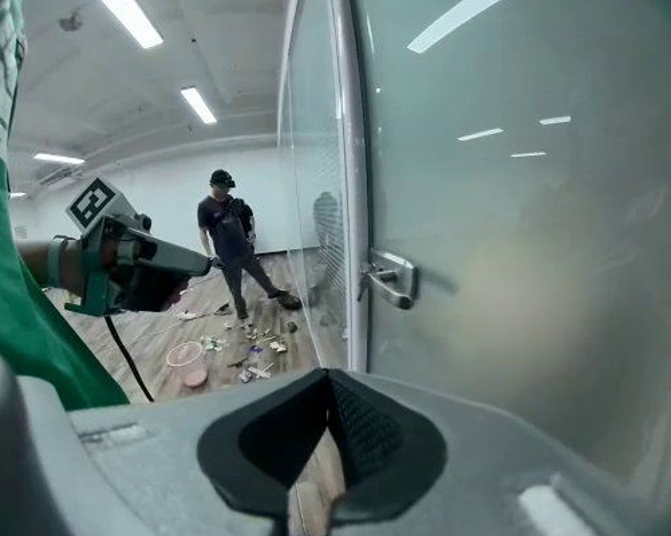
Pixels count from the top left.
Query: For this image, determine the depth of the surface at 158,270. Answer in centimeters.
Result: Approx. 18 centimeters.
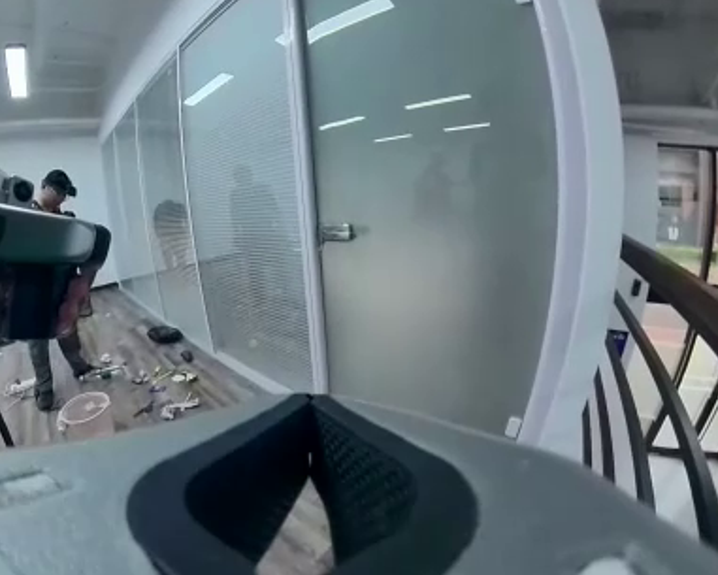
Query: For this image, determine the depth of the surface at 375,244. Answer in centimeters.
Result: Approx. 103 centimeters.
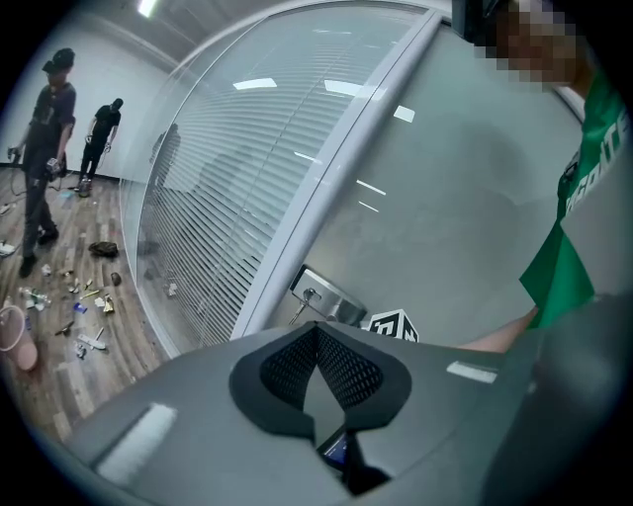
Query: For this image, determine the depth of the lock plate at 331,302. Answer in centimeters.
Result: Approx. 27 centimeters.
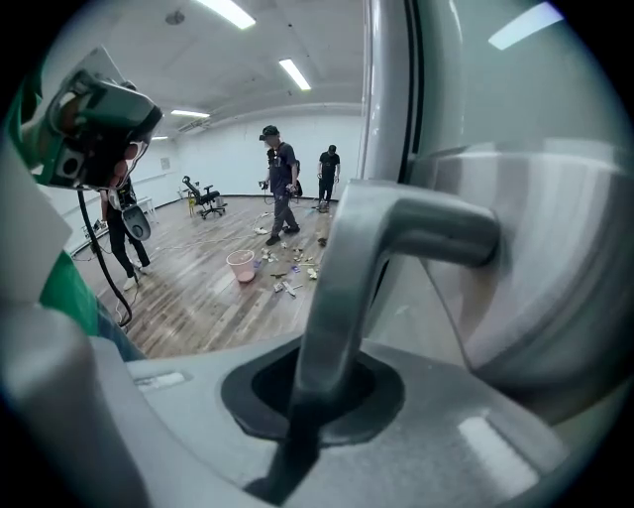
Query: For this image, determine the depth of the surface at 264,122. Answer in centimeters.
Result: Approx. 324 centimeters.
